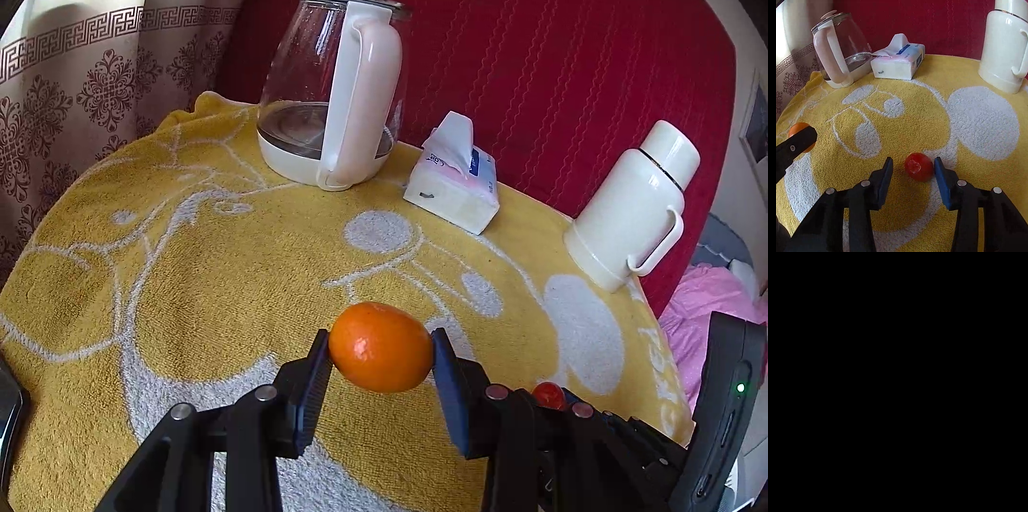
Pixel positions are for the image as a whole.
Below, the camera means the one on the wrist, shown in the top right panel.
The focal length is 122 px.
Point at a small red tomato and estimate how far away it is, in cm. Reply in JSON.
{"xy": [919, 167], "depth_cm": 10.8}
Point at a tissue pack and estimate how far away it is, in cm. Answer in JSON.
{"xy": [898, 61], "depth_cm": 20.9}
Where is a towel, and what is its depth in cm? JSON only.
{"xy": [983, 123], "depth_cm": 15.5}
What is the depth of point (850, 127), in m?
0.17
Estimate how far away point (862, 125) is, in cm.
16.6
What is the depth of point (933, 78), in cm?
23.6
